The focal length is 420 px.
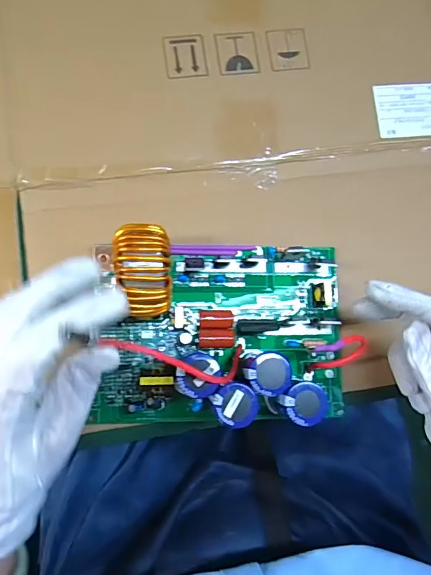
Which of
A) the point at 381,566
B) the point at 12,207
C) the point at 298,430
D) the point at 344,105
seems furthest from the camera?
the point at 298,430

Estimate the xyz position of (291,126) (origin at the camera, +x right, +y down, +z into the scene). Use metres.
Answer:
(0.067, -0.142, 0.371)

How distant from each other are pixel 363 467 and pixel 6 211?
429 millimetres

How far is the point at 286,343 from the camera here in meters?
0.338

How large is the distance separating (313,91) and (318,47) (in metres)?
0.042

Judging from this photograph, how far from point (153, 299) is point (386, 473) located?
34.2cm

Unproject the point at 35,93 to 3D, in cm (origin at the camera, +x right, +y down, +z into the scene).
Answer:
(-15.2, -16.4, 35.7)

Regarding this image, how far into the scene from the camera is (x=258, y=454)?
0.465 meters

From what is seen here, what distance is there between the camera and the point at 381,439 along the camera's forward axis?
1.558ft

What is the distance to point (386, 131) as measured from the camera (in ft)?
1.247

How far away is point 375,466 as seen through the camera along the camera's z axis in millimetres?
456

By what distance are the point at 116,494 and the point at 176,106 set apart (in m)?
0.351

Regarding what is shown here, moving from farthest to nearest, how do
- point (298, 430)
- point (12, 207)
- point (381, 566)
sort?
point (298, 430), point (12, 207), point (381, 566)

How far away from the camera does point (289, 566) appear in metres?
0.310

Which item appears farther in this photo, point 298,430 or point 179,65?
point 298,430

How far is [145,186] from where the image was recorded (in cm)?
35.2

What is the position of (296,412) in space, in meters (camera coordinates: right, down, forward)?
(0.054, 0.083, 0.282)

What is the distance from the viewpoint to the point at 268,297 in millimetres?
345

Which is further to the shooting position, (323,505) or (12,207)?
(323,505)

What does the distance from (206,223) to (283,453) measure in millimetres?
268

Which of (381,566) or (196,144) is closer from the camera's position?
(381,566)

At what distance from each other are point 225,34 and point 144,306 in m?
0.260

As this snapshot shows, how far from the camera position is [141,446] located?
1.291 feet
